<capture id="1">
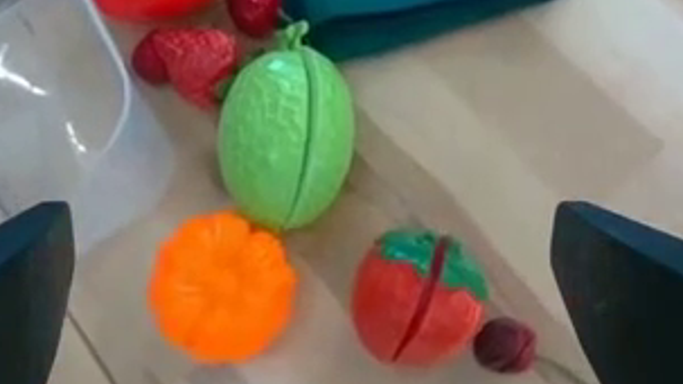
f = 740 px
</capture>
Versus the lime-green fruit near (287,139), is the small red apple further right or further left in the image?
right

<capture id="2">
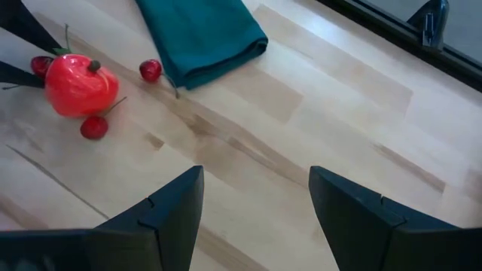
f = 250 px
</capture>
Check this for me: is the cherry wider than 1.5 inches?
No.

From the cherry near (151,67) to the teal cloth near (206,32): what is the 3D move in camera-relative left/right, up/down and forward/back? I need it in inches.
right 2.1, up 1.9 and forward 1.2

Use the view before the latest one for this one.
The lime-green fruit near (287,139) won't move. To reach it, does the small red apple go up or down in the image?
up

